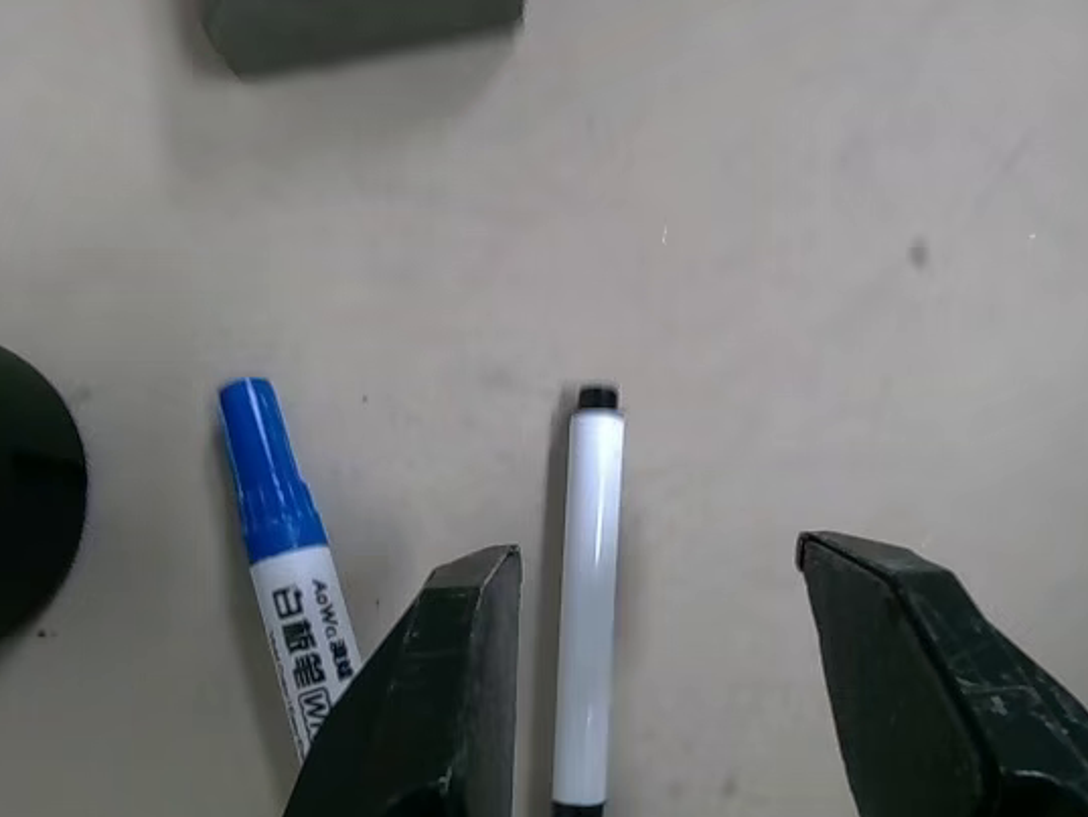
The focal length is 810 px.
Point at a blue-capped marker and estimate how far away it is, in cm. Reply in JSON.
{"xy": [294, 580], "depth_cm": 13.1}
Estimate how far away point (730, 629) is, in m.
0.14
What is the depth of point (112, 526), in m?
0.14
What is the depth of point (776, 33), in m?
0.15
